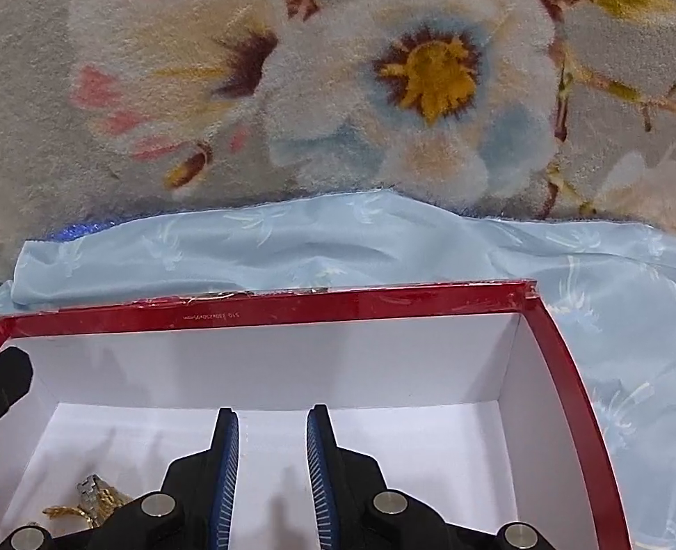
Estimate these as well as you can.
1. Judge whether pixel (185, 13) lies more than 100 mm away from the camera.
yes
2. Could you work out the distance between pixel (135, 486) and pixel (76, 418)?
approx. 84 mm
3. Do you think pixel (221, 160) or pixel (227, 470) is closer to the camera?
pixel (227, 470)
